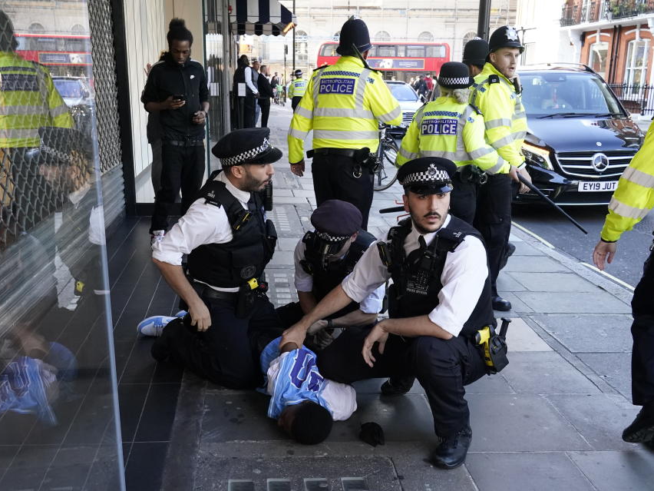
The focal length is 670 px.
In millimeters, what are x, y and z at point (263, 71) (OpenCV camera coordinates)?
(-2117, -5830, 22504)

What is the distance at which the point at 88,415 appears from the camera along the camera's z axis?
1.88m

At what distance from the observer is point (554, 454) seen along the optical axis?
311 cm

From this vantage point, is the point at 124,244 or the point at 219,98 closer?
the point at 124,244

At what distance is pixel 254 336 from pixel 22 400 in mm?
2195

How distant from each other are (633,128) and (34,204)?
883cm

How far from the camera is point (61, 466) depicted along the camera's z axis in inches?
68.6

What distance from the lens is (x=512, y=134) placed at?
16.3 ft

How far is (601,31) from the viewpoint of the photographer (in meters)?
34.6

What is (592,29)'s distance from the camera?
35349 mm

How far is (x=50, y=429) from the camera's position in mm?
1689

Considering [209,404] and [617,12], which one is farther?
[617,12]

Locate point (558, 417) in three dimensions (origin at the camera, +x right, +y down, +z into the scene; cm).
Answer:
(120, 89, 346)

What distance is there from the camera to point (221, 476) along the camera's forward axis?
9.42 feet

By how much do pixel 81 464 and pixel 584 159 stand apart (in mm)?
7732

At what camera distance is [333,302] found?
336cm

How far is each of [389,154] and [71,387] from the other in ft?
38.9

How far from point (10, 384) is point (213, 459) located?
1.58 metres

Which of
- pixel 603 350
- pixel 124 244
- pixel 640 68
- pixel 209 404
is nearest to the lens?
pixel 209 404

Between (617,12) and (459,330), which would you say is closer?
(459,330)

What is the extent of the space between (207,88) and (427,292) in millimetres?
4145

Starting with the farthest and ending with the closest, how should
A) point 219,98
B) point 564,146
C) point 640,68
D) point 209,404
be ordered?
1. point 640,68
2. point 219,98
3. point 564,146
4. point 209,404

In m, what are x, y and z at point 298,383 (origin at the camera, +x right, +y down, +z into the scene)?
(-0.14, 0.67, 3.26)
